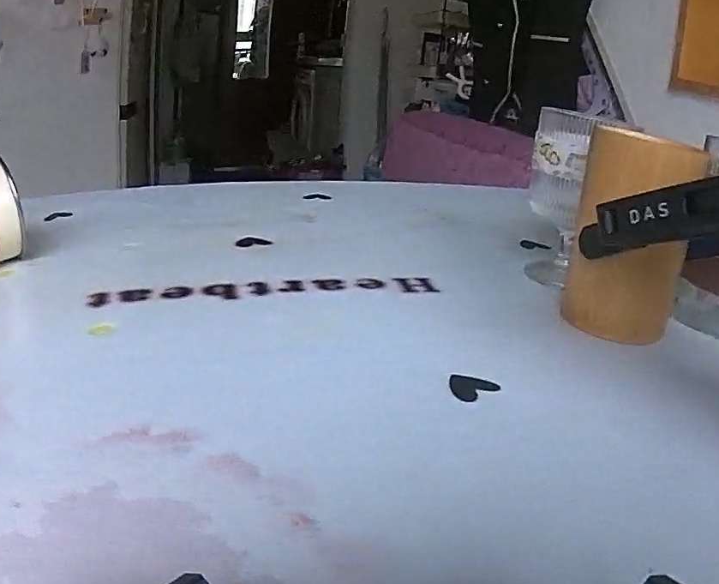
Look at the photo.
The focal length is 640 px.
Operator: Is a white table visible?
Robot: yes
